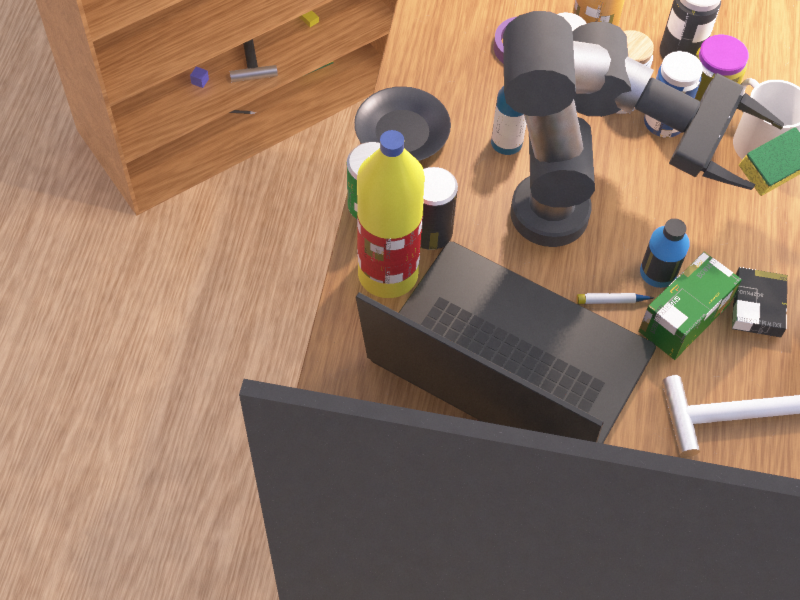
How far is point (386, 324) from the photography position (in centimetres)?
156.0

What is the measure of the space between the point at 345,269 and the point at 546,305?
29.5cm

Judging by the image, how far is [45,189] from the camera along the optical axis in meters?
3.017

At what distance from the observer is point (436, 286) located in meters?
1.783

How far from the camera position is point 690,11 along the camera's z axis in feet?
6.272

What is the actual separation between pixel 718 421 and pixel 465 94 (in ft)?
2.169

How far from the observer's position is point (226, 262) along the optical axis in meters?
2.923

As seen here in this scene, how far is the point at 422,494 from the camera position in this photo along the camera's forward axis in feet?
4.933

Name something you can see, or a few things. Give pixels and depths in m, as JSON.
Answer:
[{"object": "marker", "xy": [611, 298], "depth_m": 1.778}, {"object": "sponge", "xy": [773, 162], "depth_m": 1.703}]

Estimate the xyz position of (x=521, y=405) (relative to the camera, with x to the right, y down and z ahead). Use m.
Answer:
(0.151, 0.131, 1.542)

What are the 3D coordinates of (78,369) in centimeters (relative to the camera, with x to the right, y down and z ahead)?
(-71.7, 15.5, 277.0)

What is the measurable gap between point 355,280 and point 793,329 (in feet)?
2.072

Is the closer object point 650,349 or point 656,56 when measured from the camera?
point 650,349

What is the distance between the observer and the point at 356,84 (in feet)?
10.489

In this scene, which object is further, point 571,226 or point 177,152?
point 177,152

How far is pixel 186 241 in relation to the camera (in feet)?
9.679

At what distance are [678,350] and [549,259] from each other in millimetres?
236

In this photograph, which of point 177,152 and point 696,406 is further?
point 177,152
